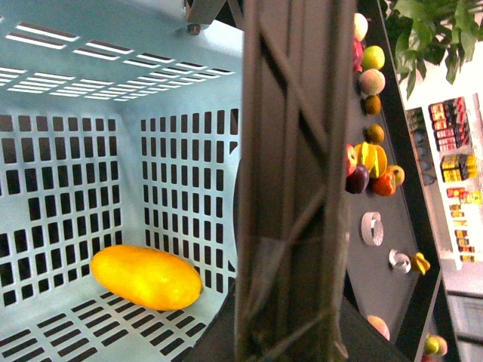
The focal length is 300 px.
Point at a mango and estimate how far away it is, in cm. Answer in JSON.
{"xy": [147, 277], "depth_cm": 30.1}
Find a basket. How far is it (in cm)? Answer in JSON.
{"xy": [76, 173], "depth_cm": 31.6}
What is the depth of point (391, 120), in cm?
113.6
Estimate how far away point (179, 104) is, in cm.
29.5
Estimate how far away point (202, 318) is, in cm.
30.3
